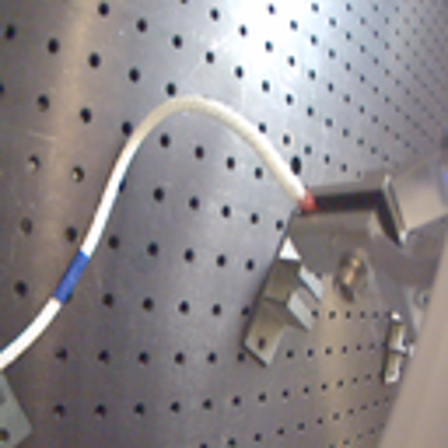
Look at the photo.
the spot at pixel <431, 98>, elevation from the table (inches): 0.0
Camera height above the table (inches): 7.7
